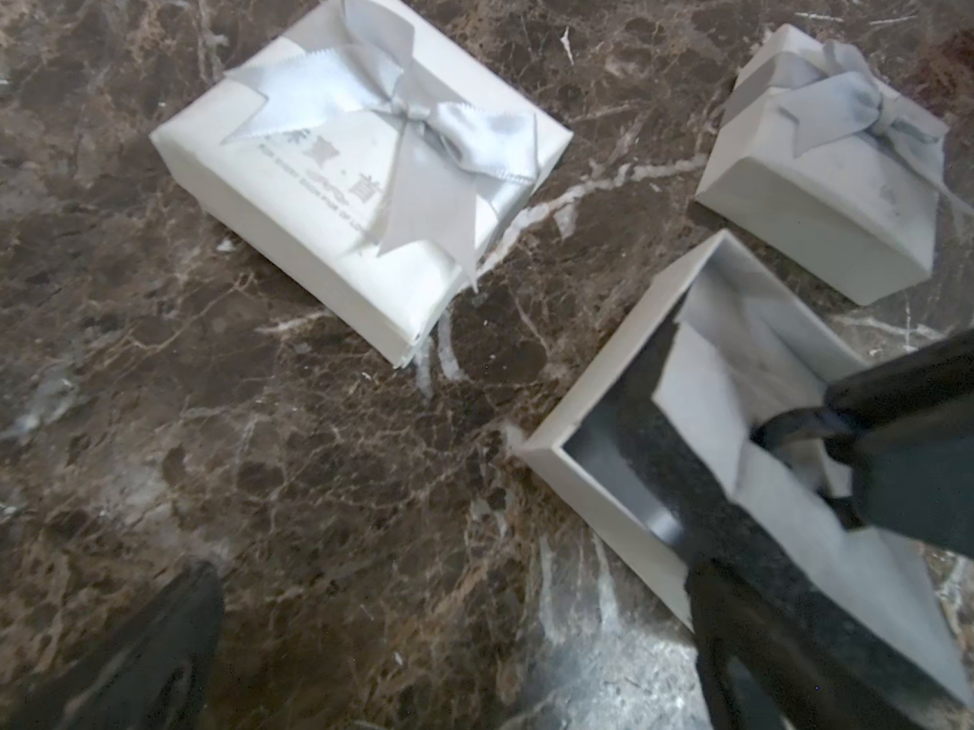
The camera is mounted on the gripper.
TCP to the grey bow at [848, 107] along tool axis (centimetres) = 11.9
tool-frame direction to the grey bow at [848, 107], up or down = up
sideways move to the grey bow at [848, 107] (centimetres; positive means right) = +14.1
